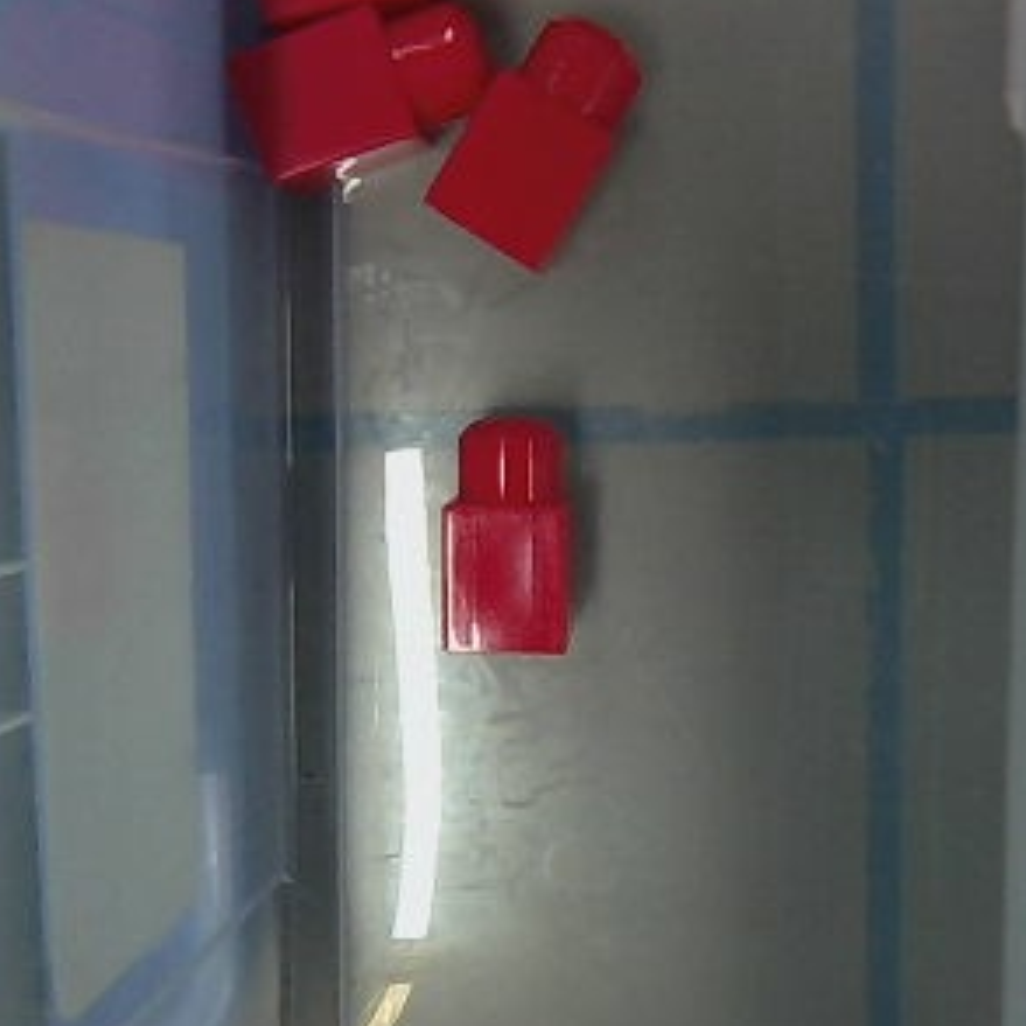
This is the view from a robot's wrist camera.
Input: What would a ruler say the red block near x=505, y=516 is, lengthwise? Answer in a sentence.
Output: A ruler laid along the red block near x=505, y=516 would read about 5.8 cm.
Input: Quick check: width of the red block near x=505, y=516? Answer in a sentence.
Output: The real-world width of the red block near x=505, y=516 is close to 3.1 cm.
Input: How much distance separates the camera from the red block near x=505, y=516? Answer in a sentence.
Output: Seen from the camera, the red block near x=505, y=516 lies at a depth of 39.5 cm.
